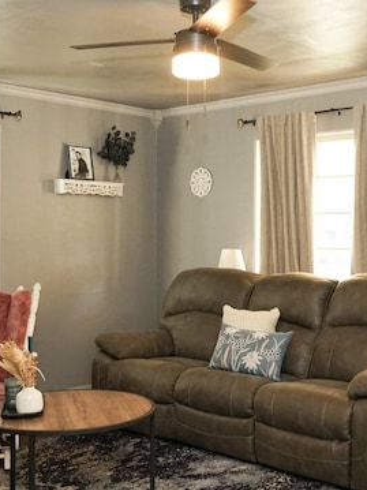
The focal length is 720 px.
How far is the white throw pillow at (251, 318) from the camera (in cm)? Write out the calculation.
Edges: (221, 317), (278, 320)
Real size ≈ 38.1 cm
Size in the image = √((278 - 221)² + (320 - 317)²) = 57 px
Depth = focal length × real size / size in the image = 720 × 38.1 / 57 = 481.3 cm
